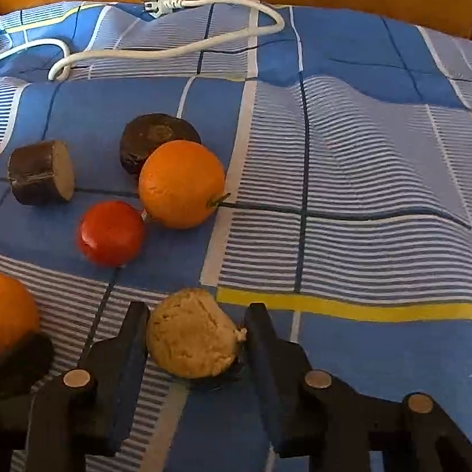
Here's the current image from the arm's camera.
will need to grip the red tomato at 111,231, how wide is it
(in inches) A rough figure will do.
1 inch.
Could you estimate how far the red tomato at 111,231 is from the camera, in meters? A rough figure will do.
0.14 meters.
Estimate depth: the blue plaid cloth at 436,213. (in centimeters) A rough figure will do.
14 centimeters.
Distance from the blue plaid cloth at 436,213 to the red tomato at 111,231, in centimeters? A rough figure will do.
15 centimeters.
